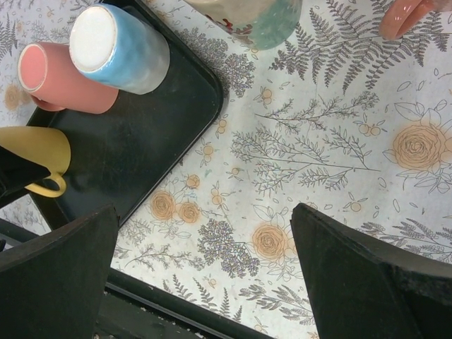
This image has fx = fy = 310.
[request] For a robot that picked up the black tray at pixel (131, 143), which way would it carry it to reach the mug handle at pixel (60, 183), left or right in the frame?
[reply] left
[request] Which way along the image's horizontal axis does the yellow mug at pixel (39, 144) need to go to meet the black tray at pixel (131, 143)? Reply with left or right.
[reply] right
